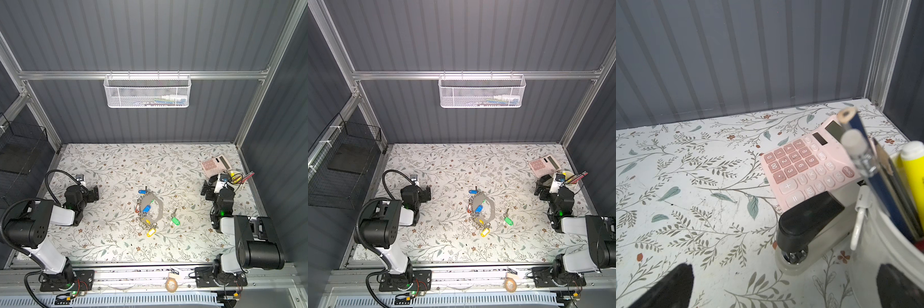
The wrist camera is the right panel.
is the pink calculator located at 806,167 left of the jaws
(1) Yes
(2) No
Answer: 2
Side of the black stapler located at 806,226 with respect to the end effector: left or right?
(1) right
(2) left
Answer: 1
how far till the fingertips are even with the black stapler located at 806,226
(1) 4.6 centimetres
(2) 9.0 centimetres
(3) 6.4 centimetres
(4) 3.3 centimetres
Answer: 3
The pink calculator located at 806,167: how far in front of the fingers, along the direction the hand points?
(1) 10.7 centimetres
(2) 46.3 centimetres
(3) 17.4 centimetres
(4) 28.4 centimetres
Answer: 3
